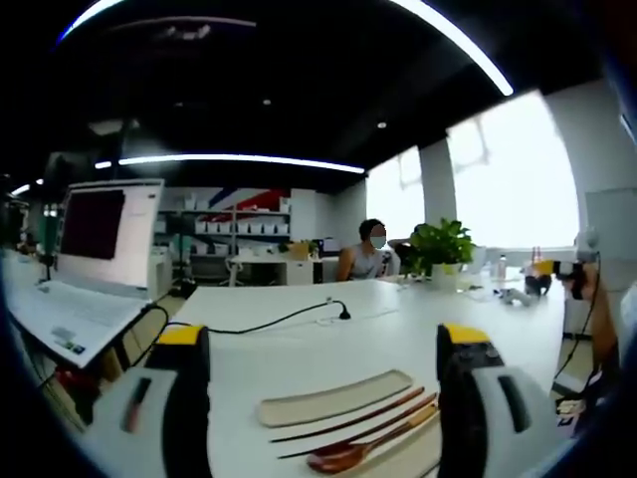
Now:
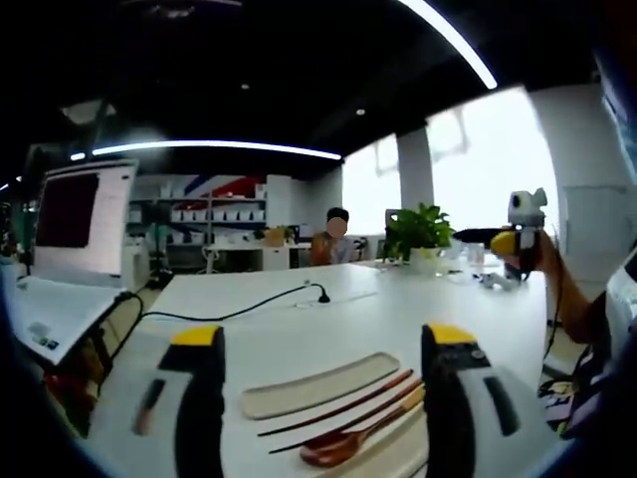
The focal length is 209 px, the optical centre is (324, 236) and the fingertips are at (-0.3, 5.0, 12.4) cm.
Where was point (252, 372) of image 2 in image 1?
[270, 384]
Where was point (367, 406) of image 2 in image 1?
[376, 421]
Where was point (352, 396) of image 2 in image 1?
[362, 411]
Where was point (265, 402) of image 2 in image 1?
[279, 412]
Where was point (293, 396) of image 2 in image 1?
[306, 408]
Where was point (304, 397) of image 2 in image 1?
[316, 410]
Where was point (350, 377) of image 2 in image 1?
[362, 393]
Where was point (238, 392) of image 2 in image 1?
[256, 402]
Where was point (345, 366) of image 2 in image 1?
[359, 383]
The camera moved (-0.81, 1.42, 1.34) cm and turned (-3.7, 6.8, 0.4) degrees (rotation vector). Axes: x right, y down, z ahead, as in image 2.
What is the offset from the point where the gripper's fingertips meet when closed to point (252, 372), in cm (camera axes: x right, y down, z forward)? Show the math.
Same point in image 1: (270, 384)
Lens distortion: too large to triangulate
Depth: about 25.8 cm
Right of the camera: about -11.2 cm
Down from the camera: about 21.1 cm
From the fingertips = (right, down, depth) - fingertips = (-11.2, 21.1, 25.8) - (-0.3, 5.0, 12.4) = (-10.9, 16.1, 13.4) cm
Between the fingers? no
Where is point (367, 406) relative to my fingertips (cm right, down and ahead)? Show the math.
Same point in image 1: (376, 421)
Lens distortion: too large to triangulate
Depth: about 19.2 cm
Right of the camera: about 5.4 cm
Down from the camera: about 21.3 cm
From the fingertips = (right, down, depth) - fingertips = (5.4, 21.3, 19.2) - (-0.3, 5.0, 12.4) = (5.7, 16.3, 6.8) cm
Between the fingers? no
